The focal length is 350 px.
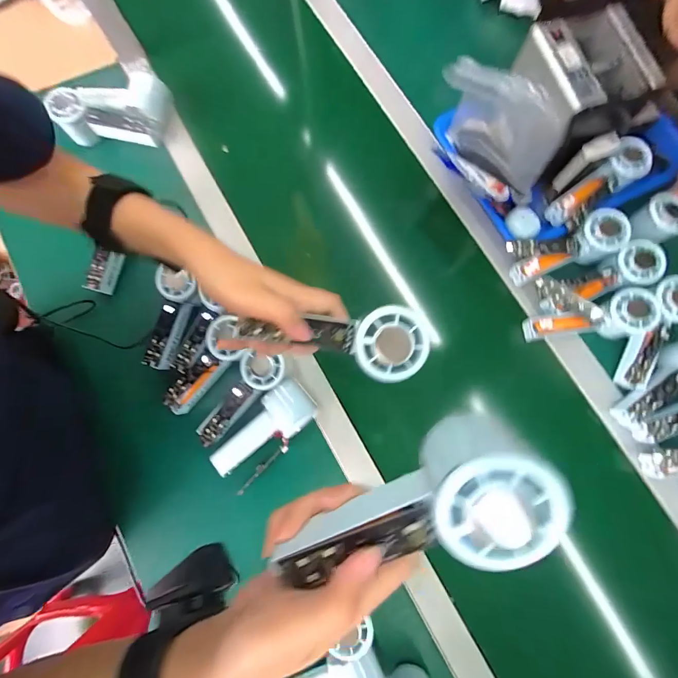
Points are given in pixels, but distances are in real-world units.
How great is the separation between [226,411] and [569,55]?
60.0 centimetres

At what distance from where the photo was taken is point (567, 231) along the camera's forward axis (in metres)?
0.497

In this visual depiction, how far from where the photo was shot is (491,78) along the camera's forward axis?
370mm

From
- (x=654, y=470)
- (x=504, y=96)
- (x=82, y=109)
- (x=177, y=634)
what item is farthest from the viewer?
(x=82, y=109)

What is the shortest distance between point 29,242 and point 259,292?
543mm

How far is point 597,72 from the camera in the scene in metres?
0.426

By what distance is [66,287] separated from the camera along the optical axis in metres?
0.592

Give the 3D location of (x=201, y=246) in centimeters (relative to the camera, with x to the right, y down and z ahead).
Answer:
(-10.4, -7.0, 26.2)

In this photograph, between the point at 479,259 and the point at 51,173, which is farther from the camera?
the point at 479,259

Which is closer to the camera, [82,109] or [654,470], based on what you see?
[654,470]

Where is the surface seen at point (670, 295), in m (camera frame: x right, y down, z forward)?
(0.422, -0.056, 0.442)

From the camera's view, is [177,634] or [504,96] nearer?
[177,634]

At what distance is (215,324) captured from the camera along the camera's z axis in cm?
44.3

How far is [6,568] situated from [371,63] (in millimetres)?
834

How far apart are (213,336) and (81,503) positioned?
248 mm

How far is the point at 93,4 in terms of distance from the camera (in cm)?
50.7

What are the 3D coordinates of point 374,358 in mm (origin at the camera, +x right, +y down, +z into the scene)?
(27, 15, 265)

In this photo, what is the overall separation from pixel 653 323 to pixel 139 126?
29.73 inches

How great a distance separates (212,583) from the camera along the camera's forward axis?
0.796 feet

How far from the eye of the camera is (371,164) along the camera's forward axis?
3.374 ft

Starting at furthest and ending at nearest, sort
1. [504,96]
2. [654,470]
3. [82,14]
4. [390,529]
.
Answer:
[82,14] > [654,470] > [504,96] > [390,529]

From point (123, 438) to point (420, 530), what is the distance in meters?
0.437

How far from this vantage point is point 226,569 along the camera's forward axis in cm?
24.8
